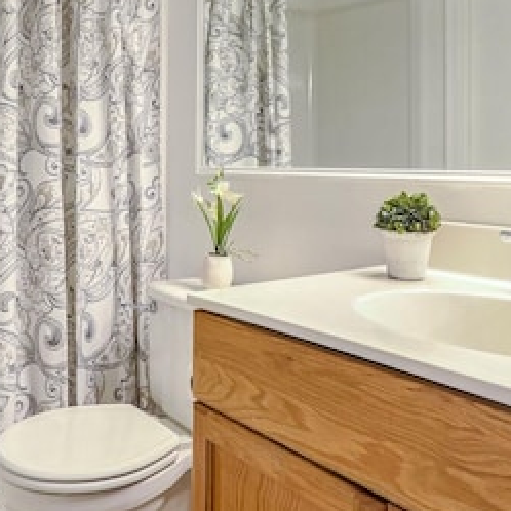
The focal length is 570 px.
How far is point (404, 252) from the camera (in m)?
1.064
